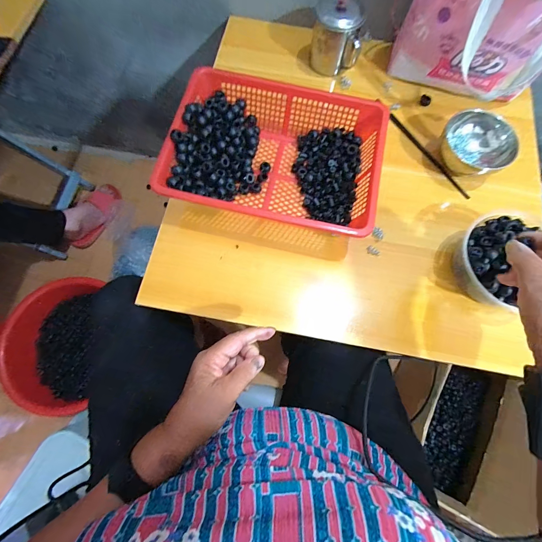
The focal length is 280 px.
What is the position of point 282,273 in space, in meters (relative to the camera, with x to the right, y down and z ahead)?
(0.018, 0.003, 0.421)

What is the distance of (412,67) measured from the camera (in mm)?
503

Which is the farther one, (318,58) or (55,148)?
(55,148)

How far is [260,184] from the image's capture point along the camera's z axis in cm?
45.9

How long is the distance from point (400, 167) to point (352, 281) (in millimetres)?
217

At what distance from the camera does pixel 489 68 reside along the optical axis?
1.490 feet

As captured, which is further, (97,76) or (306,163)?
(97,76)

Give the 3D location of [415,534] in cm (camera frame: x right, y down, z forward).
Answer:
(9.4, 17.0, 18.3)

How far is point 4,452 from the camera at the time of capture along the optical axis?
0.780 metres

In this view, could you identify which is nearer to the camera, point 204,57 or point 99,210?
point 204,57

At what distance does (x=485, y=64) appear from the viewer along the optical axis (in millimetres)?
445

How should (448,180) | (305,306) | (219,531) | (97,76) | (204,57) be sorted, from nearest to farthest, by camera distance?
1. (219,531)
2. (305,306)
3. (448,180)
4. (204,57)
5. (97,76)

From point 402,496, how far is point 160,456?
20.8cm

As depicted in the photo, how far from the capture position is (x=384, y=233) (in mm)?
442

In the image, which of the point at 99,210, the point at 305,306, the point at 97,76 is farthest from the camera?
the point at 99,210

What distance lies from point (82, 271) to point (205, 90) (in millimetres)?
787

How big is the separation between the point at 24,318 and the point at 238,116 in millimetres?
757

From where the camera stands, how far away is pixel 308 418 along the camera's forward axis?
338 millimetres

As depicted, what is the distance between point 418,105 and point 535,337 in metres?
0.447

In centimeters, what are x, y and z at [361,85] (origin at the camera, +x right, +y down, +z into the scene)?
(16.7, -34.4, 52.5)

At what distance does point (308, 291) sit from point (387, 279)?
0.121 meters

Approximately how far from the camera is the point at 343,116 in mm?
448

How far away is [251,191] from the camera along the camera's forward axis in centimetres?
45.6
